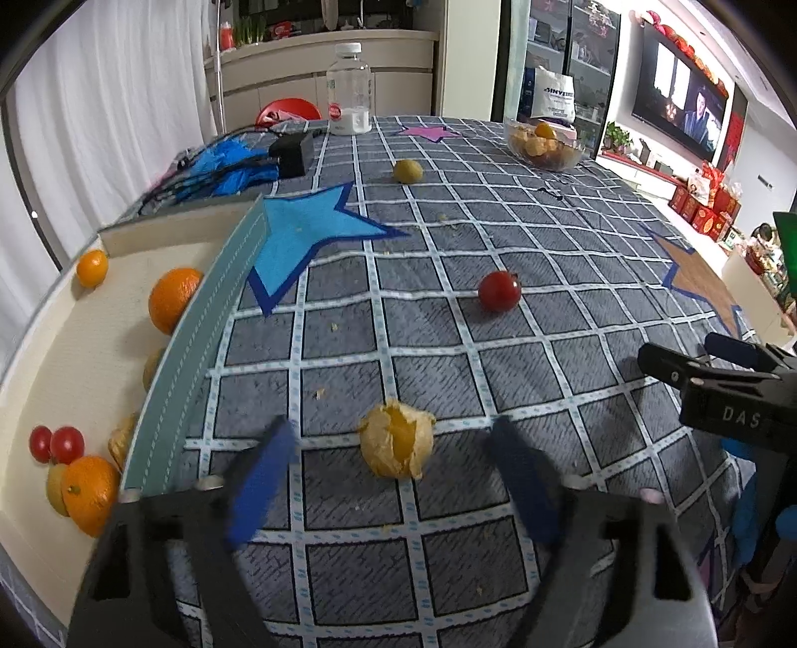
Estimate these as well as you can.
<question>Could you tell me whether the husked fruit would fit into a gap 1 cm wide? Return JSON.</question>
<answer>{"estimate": false}</answer>
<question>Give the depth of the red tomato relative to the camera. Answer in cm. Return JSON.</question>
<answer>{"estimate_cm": 14.9}</answer>
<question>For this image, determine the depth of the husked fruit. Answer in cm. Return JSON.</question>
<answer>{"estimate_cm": 9.4}</answer>
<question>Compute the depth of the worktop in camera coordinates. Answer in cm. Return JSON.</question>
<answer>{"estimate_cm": 14.6}</answer>
